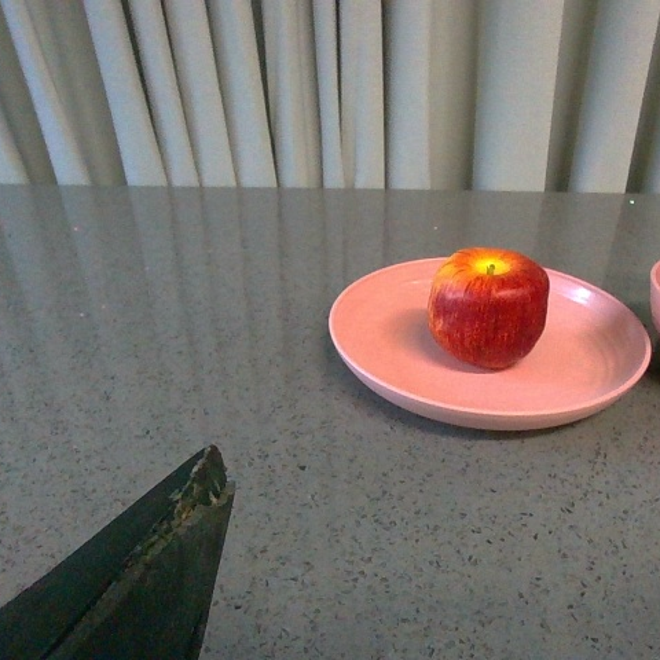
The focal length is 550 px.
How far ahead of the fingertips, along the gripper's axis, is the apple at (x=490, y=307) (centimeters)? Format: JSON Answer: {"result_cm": 18.8}
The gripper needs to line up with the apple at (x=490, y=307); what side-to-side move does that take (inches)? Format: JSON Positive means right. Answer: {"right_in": 1.6}
